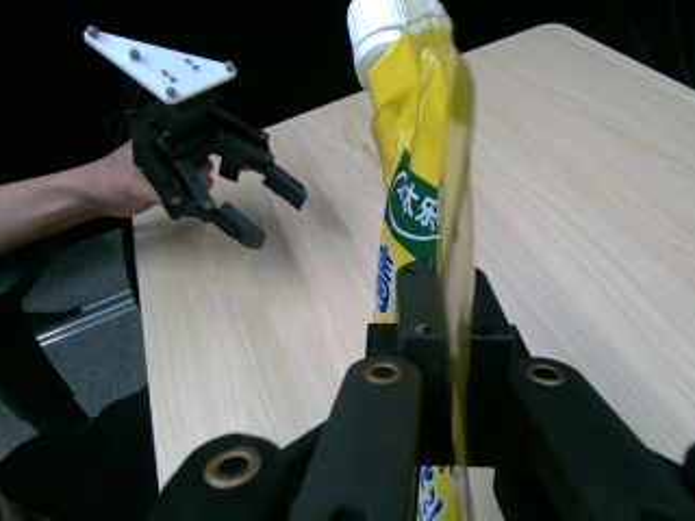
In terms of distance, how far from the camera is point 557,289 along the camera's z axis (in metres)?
0.35

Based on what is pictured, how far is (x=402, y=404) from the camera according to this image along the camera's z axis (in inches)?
2.52

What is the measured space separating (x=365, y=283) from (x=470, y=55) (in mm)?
385

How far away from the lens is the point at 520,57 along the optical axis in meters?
0.58

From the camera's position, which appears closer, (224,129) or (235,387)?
(235,387)

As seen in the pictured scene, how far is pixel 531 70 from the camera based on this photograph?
55.3 centimetres

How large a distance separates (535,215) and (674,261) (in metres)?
0.11

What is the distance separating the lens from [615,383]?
0.966 ft

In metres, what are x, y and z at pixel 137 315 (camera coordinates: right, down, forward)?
(-0.584, 0.156, 1.372)

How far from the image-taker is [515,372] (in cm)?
7.1

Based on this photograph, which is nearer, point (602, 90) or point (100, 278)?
point (602, 90)

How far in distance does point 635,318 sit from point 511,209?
14.1 cm

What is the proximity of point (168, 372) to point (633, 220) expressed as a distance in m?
0.40

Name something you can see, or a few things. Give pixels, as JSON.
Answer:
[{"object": "yellow film", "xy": [422, 205]}]

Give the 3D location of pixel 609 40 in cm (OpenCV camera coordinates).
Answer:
(76.6, -64.6, 131.3)

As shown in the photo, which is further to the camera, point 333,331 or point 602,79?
point 602,79

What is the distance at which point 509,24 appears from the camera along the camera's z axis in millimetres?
836

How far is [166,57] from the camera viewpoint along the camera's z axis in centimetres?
35.0
